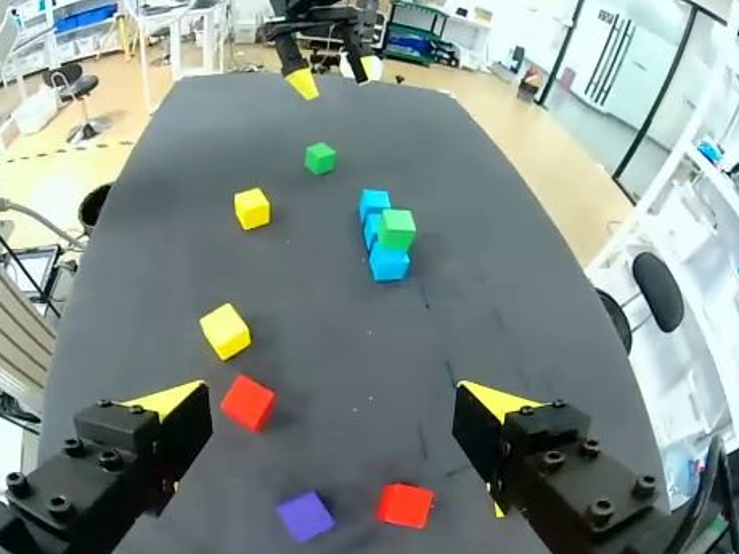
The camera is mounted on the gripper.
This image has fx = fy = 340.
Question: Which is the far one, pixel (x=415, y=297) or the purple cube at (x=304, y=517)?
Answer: pixel (x=415, y=297)

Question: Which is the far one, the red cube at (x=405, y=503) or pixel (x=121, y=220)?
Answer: pixel (x=121, y=220)

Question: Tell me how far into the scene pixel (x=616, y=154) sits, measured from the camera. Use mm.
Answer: 2891 mm

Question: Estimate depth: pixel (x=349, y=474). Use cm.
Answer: 23.1 cm

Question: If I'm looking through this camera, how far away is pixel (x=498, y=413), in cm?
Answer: 8.2 cm

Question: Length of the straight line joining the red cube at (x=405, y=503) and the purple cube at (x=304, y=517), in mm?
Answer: 71 mm

